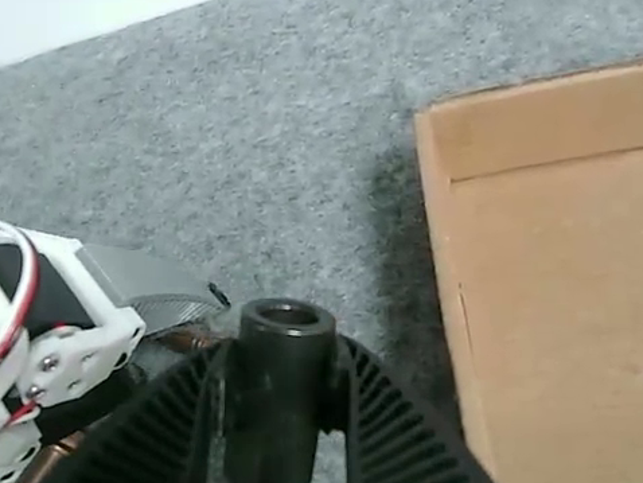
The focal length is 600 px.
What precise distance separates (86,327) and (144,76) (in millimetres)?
229

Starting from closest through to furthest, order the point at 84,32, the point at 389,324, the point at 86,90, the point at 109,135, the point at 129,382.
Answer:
the point at 129,382 < the point at 389,324 < the point at 109,135 < the point at 86,90 < the point at 84,32

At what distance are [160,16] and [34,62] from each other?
0.285 ft

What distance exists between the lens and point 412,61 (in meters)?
0.30

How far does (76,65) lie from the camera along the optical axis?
37.3 centimetres

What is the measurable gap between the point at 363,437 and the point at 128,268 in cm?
10.9

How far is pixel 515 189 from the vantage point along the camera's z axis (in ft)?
0.78

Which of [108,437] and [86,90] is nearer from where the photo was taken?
[108,437]

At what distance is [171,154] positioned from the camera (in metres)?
0.30

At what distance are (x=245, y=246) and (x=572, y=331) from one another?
130mm

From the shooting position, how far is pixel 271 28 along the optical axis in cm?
34.6

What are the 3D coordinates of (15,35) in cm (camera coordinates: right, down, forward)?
(-19.3, -13.0, 38.1)

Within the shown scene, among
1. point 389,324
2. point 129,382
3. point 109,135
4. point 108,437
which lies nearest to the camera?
point 108,437

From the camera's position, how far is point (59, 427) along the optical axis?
0.18 meters

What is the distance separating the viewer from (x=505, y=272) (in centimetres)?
21.9

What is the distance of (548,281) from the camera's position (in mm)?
213

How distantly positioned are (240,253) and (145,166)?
0.08 metres

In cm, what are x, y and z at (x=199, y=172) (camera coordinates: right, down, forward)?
(-5.8, -3.3, 29.0)

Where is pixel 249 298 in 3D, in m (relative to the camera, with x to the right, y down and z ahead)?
(-0.029, 0.022, 0.240)

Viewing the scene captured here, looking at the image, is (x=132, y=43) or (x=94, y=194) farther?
(x=132, y=43)

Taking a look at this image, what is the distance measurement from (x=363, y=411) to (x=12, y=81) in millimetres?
364

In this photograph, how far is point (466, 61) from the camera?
0.958 feet

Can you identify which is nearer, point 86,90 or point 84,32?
point 86,90
